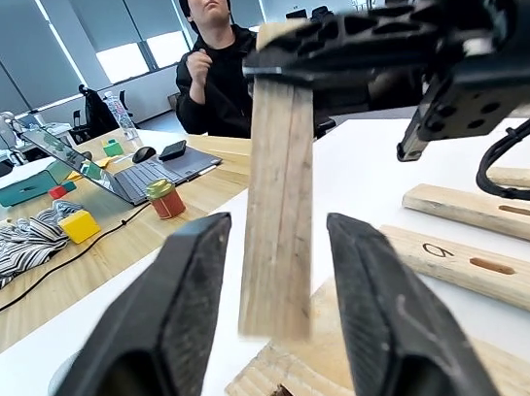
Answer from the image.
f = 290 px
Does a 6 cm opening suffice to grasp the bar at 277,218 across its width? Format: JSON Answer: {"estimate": true}
